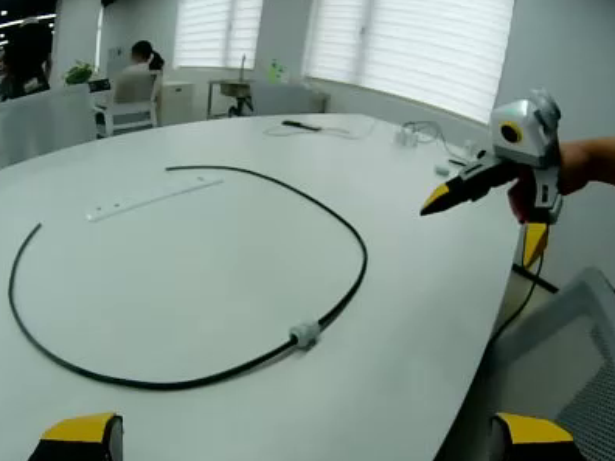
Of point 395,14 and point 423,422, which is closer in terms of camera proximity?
point 423,422

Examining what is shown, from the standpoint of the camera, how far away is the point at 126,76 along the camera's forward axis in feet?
7.931

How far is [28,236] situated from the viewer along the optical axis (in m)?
0.410

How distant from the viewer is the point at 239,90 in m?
3.082

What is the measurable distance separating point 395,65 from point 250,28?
1865mm

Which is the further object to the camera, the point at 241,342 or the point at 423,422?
the point at 241,342

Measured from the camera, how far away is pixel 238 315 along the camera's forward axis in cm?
34.7

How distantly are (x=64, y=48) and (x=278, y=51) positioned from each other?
4.715 m

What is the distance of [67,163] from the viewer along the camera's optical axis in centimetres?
73.5

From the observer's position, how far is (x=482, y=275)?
0.503 metres

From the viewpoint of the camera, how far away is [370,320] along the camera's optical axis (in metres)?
0.370

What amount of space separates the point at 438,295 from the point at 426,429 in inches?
8.77

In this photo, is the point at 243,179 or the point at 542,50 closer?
the point at 243,179

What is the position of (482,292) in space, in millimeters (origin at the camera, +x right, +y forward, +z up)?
(276, 459, -90)

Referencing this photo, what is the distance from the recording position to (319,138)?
119.9 cm

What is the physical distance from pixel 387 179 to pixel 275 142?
0.404 m

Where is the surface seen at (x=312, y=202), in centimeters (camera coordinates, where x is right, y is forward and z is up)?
(1.1, 65.0, 5.6)
